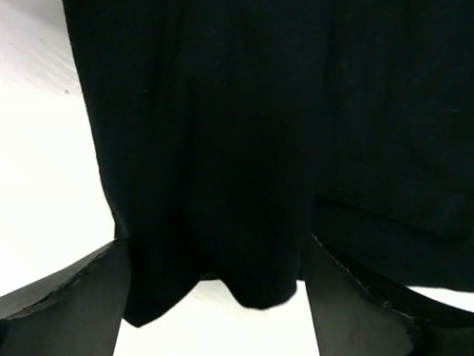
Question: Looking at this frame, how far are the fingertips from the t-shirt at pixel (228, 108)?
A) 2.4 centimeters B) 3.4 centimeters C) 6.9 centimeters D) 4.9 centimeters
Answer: C

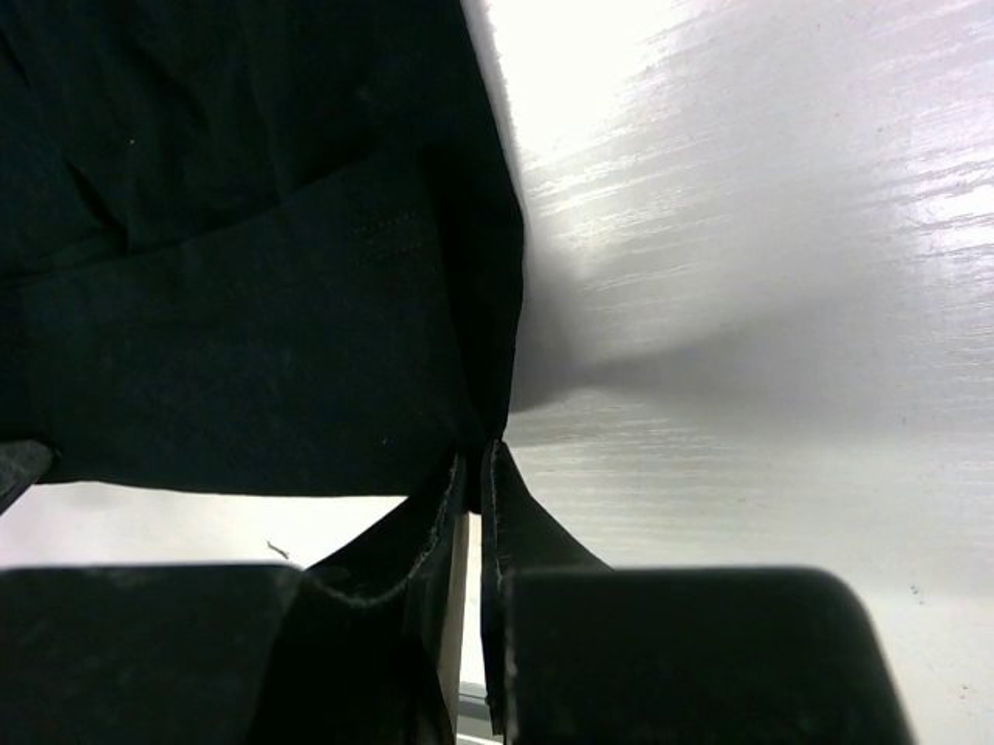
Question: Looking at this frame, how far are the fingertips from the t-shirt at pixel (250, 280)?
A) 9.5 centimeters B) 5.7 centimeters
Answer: A

